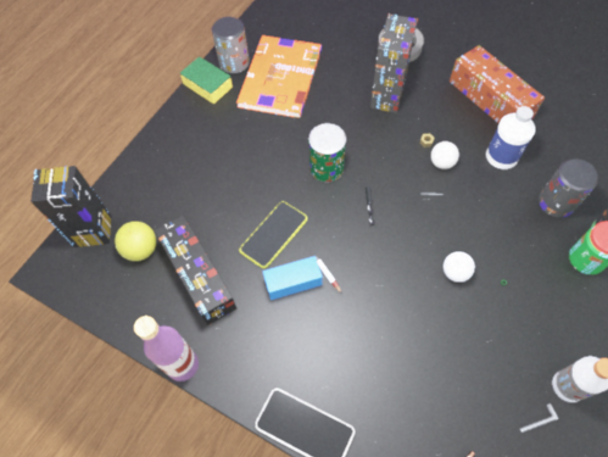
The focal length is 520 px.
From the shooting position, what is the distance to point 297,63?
4.203 ft

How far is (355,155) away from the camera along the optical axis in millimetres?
1166

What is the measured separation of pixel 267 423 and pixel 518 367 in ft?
1.518

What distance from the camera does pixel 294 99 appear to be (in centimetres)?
122.9

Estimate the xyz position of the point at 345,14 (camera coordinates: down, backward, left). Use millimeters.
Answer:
(-556, -1380, -108)

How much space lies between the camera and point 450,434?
882 millimetres

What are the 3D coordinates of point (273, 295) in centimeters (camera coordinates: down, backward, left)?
(12.8, -99.1, 5.8)

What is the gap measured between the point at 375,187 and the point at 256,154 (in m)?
0.276

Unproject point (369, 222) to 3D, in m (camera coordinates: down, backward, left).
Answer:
(-0.012, -1.077, -0.136)

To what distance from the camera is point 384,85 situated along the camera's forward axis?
3.795 ft

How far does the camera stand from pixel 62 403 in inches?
61.94

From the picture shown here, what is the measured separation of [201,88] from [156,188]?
268 millimetres

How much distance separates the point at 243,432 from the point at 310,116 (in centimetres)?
93.4

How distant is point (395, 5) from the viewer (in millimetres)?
1390

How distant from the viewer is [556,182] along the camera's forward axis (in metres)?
1.015

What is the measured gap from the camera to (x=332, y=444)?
0.872 meters
